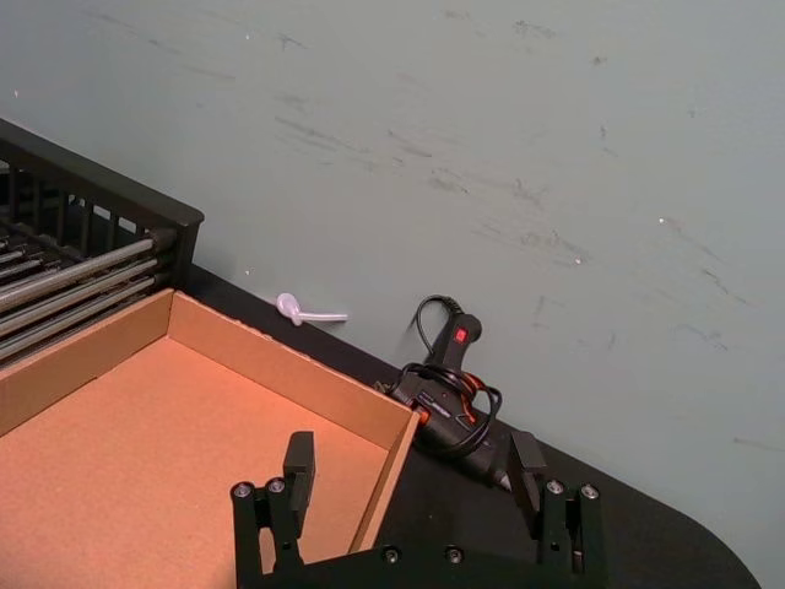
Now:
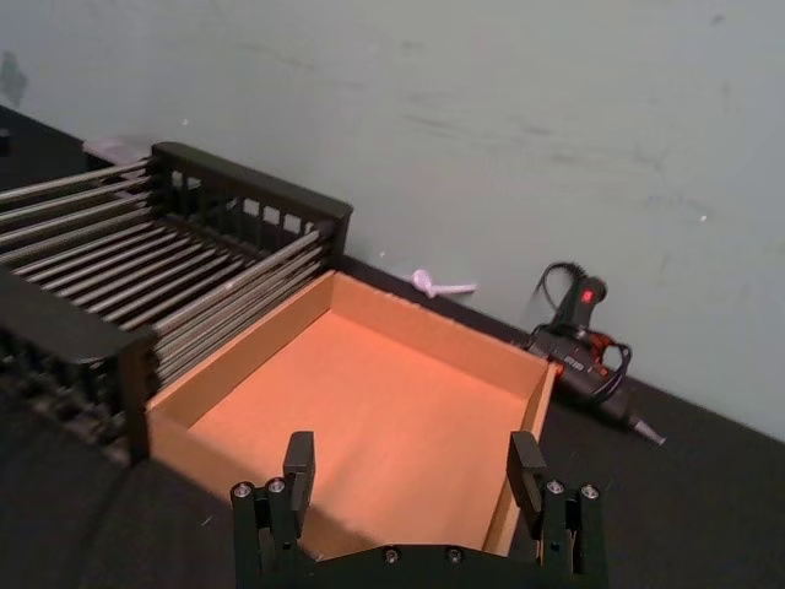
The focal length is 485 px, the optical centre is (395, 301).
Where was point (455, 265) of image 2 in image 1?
[326, 291]
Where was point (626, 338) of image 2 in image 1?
[496, 382]
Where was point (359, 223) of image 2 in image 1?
[222, 236]
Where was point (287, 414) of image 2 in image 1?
[70, 475]
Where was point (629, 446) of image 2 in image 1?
[492, 503]
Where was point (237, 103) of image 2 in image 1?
[81, 80]
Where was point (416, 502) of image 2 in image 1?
out of view
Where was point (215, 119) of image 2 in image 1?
[53, 95]
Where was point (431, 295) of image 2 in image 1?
[297, 322]
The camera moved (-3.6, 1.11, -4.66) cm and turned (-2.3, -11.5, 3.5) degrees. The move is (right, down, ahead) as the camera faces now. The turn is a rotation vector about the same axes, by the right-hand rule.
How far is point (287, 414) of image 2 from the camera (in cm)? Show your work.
In image 1: (70, 475)
Lens distortion: small
With the camera's turn undone = (70, 475) rotated by (2.3, 11.5, -3.5) degrees = (208, 452)
Disparity in x = 208 - 287 = -79 px
Pixels from centre = 208 - 395 = -187 px
Depth = (focal length × move right - pixels from centre × move ahead) / disparity = (485 × (-3.6) - (-187) × (-4.66)) / (-79) = (-1746 - 871.42) / (-79) = -2617.42 / (-79) = 33.1 cm
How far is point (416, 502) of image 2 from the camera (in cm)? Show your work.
In image 1: out of view, so can't triangulate
Estimated depth ≈ 28.7 cm
